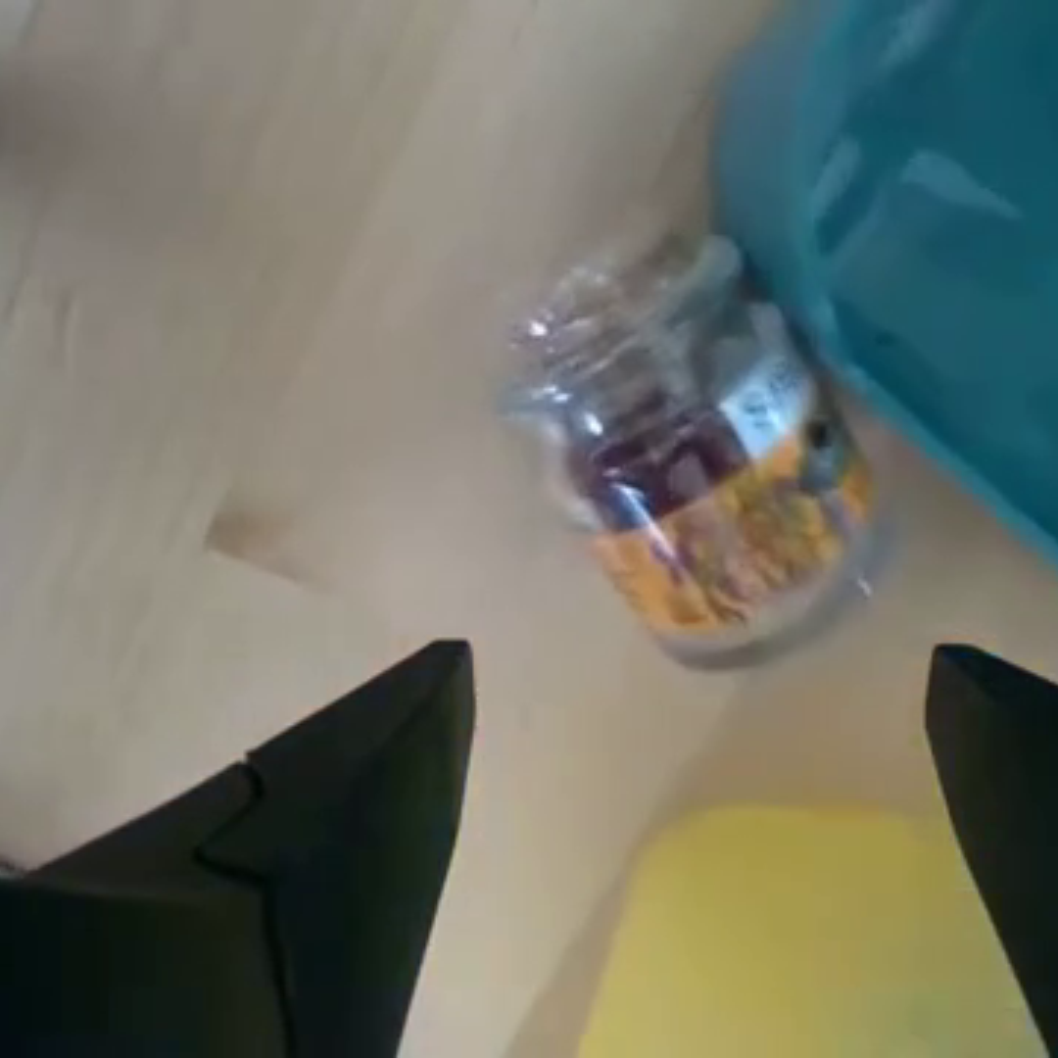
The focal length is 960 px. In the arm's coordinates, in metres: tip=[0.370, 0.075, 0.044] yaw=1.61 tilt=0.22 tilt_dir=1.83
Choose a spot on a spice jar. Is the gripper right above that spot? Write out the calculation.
Spice jar: pixel (706, 468)
Going straight down, the gripper lands at: (668, 614)
Error right in the image: about 0.003 m
Error up in the image: about 0.021 m
Image right, in the arm's axes = (cos(yaw), sin(yaw)) = (cos(1.61), sin(1.61)) = (-0.039, 0.999)
Image up, in the arm's axes = (-sin(yaw), cos(yaw)) = (-0.999, -0.039)
Move = error right * image right + error up * image up = 0.003 * (-0.039, 0.999) + 0.021 * (-0.999, -0.039) = (-0.021, 0.002) m
Goal = tip + move = (0.370, 0.075) + (-0.021, 0.002) = (0.349, 0.077) m
Distance to move = sqrt((-0.021)^2 + 0.002^2) = 0.021 m
Lined up (within 0.02 m)? 0.021 >= 0.02, so no
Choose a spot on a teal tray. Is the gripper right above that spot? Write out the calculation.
Teal tray: pixel (994, 157)
Going straight down, the gripper lands at: (668, 614)
Error right in the image: about 0.061 m
Error up in the image: about 0.061 m
Image right, in the arm's axes = (cos(yaw), sin(yaw)) = (cos(1.61), sin(1.61)) = (-0.039, 0.999)
Image up, in the arm's axes = (-sin(yaw), cos(yaw)) = (-0.999, -0.039)
Move = error right * image right + error up * image up = 0.061 * (-0.039, 0.999) + 0.061 * (-0.999, -0.039) = (-0.063, 0.059) m
Goal = tip + move = (0.370, 0.075) + (-0.063, 0.059) = (0.307, 0.134) m
Distance to move = sqrt((-0.063)^2 + 0.059^2) = 0.086 m
Lined up (within 0.02 m)? 0.086 >= 0.02, so no
